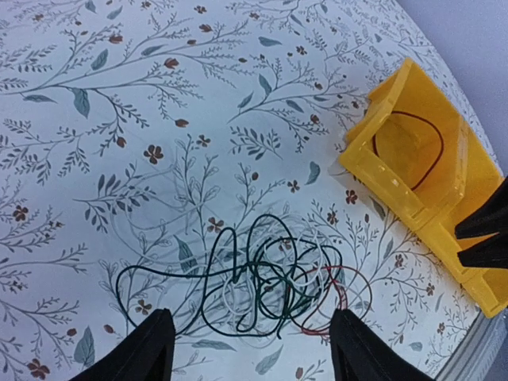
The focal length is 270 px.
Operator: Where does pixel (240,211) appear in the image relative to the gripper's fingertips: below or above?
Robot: above
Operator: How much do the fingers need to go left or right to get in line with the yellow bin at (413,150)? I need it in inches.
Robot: right by 8.9
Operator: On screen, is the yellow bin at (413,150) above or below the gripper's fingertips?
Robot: above
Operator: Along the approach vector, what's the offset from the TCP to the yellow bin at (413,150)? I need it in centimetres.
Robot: 26.1
